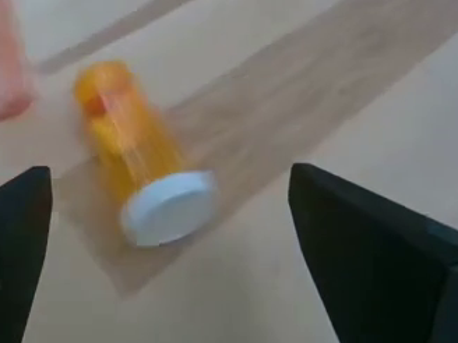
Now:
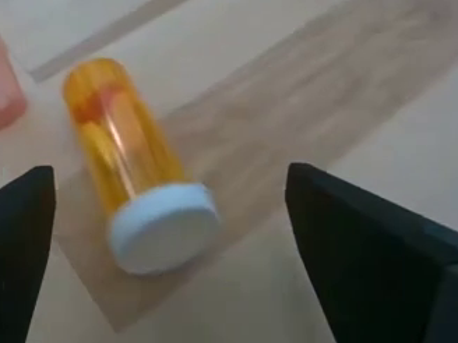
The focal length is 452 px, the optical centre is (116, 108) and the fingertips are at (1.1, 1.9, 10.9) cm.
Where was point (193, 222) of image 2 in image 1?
[195, 203]
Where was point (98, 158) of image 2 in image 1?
[107, 148]
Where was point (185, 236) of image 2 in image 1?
[187, 214]
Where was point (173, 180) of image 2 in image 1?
[177, 170]
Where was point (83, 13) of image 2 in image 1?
[81, 13]
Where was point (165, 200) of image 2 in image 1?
[169, 187]
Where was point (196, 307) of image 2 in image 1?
[197, 275]
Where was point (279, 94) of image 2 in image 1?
[258, 97]
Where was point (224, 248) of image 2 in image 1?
[218, 224]
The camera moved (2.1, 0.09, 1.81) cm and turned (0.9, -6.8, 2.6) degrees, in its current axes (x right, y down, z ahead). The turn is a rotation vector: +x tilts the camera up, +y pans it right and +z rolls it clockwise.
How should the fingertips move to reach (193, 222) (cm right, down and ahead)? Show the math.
In image 1: (195, 203)
Lens distortion: small
With the camera's turn undone = (195, 203) rotated by (-0.9, 6.8, -2.6) degrees = (257, 208)
Shift in x = 257 - 193 = 64 px
Pixels from centre = 257 - 116 = 141 px
Depth = (focal length × move right - pixels from centre × move ahead) / shift = (452 × 2.1 - 141 × 1.81) / 64 = (949.2 - 255.21) / 64 = 693.99 / 64 = 10.8 cm
Right of the camera = (x - centre x) × depth / focal length = (193 - 116) × 10.8 / 452 = 1.8 cm
Down from the camera = (y - centre y) × depth / focal length = (222 - 108) × 10.8 / 452 = 2.7 cm
From the fingertips = (right, down, depth) - fingertips = (1.8, 2.7, 10.8) - (1.1, 1.9, 10.9) = (0.7, 0.8, -0.1) cm
Between the fingers? yes
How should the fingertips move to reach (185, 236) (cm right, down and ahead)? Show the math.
In image 1: (187, 214)
Lens distortion: small
With the camera's turn undone = (187, 214) rotated by (-0.9, 6.8, -2.6) degrees = (249, 220)
Shift in x = 249 - 185 = 64 px
Pixels from centre = 249 - 116 = 133 px
Depth = (focal length × move right - pixels from centre × move ahead) / shift = (452 × 2.1 - 133 × 1.81) / 64 = (949.2 - 240.73) / 64 = 708.47 / 64 = 11.1 cm
Right of the camera = (x - centre x) × depth / focal length = (185 - 116) × 11.1 / 452 = 1.7 cm
Down from the camera = (y - centre y) × depth / focal length = (236 - 108) × 11.1 / 452 = 3.1 cm
From the fingertips = (right, down, depth) - fingertips = (1.7, 3.1, 11.1) - (1.1, 1.9, 10.9) = (0.6, 1.2, 0.2) cm
Between the fingers? maybe
